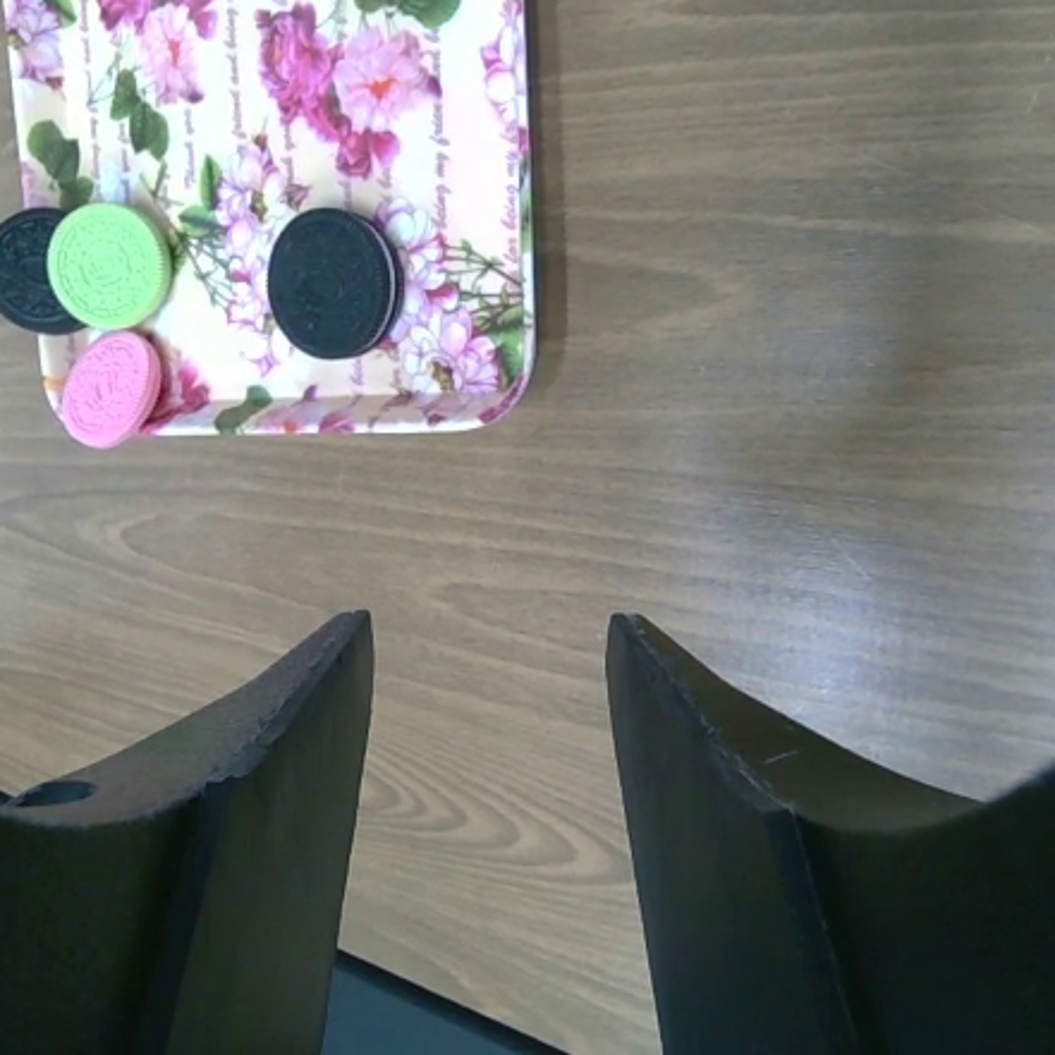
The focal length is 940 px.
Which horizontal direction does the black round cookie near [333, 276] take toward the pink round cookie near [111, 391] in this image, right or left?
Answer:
Left.
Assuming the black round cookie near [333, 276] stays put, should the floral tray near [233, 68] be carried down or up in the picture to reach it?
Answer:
Down.
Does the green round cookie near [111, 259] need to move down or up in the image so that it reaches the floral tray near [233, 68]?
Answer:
Up.
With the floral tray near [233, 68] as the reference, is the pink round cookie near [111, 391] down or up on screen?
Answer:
Down.
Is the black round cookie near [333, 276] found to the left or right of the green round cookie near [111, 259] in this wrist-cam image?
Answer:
Right.
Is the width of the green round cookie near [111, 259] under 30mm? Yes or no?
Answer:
No.
